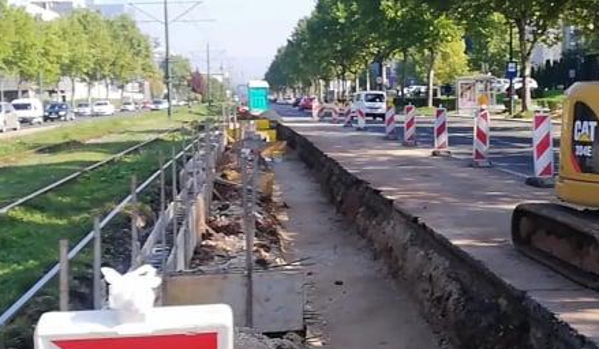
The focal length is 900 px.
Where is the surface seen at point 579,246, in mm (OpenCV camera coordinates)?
(2599, 668, 8085)

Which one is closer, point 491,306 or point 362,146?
point 491,306

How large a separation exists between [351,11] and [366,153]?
45.2 meters

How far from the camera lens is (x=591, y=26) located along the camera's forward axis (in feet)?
135

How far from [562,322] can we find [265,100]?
54.1 m

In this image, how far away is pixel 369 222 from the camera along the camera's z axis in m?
15.2

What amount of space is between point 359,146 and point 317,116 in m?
29.1

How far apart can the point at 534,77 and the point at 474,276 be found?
6639 cm

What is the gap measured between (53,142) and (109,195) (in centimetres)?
1699

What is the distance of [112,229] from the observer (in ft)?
47.1

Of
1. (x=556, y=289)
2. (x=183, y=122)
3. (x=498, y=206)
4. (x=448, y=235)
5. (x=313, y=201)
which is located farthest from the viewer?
(x=183, y=122)

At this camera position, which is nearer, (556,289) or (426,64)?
(556,289)

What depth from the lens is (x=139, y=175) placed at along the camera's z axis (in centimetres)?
2191

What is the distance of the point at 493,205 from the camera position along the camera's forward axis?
1364 cm

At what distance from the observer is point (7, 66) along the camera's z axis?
7206 cm

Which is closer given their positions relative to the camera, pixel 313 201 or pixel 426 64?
pixel 313 201

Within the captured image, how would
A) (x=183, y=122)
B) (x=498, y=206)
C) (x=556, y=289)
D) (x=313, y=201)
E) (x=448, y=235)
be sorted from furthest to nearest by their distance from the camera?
1. (x=183, y=122)
2. (x=313, y=201)
3. (x=498, y=206)
4. (x=448, y=235)
5. (x=556, y=289)

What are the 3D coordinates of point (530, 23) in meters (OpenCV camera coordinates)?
(12.54, -8.25, 47.83)

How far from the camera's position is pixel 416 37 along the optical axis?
5386cm

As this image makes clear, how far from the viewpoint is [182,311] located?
247 cm

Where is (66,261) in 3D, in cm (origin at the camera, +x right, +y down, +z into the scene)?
(-100, 38, 408)

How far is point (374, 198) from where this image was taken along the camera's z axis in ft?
50.8

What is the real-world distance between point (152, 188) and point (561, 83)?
5302 centimetres
